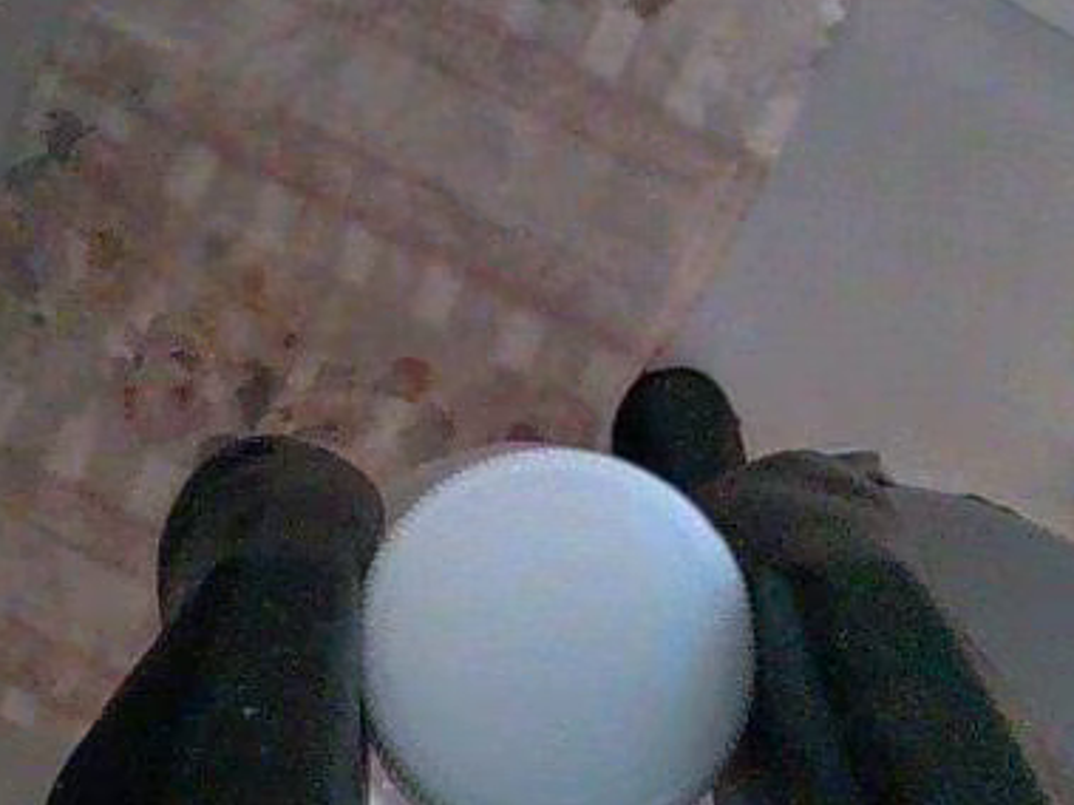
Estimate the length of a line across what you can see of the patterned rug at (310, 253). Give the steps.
Real size: about 37.2 cm
Edges: (25, 122), (620, 395)
Apparent size = sqrt((620 - 25)^2 + (395 - 122)^2) = 655 px
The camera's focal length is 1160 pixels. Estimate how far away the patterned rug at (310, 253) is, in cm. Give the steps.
Distance = focal length * real size / apparent size = 1160 * 37.2 / 655 = 65.9 cm
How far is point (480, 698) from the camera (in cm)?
7.8
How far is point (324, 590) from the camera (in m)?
0.077
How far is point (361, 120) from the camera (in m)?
0.643
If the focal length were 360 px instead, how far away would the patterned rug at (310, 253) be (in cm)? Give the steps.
Distance = focal length * real size / apparent size = 360 * 37.2 / 655 = 20.4 cm
